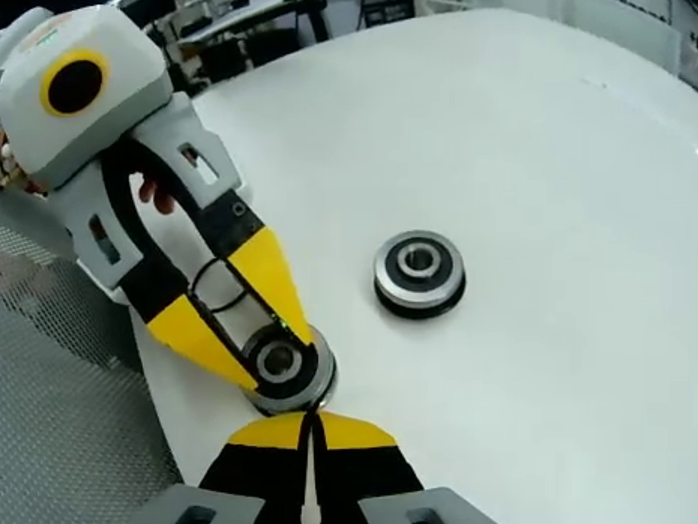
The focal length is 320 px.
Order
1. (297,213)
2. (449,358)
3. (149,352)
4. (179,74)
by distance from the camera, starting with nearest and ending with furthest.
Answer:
1. (449,358)
2. (149,352)
3. (297,213)
4. (179,74)

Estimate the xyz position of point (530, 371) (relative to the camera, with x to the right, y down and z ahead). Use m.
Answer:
(0.084, 0.049, 0.121)

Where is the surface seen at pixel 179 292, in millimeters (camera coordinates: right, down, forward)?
(-64, 12, 108)

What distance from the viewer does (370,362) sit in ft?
0.46

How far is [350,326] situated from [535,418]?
9.9 centimetres

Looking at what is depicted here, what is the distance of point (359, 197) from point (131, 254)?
144mm

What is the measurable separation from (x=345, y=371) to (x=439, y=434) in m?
0.05

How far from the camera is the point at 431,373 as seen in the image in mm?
131

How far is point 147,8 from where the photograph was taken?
195.6 centimetres

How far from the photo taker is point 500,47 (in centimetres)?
39.3

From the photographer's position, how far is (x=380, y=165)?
22.4cm

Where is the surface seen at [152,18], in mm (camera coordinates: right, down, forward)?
(-1950, -2556, 2081)

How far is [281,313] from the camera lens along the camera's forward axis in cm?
12.2

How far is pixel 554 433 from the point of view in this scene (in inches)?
3.99

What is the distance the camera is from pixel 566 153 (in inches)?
8.12

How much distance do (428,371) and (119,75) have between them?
0.17m

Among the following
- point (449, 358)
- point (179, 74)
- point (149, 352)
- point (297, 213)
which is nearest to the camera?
point (449, 358)

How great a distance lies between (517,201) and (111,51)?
0.22 metres

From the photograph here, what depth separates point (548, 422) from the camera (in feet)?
0.34

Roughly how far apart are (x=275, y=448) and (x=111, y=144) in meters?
0.13

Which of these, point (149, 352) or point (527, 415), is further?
point (149, 352)

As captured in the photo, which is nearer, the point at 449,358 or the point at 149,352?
the point at 449,358

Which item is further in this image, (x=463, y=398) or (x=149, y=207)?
(x=149, y=207)
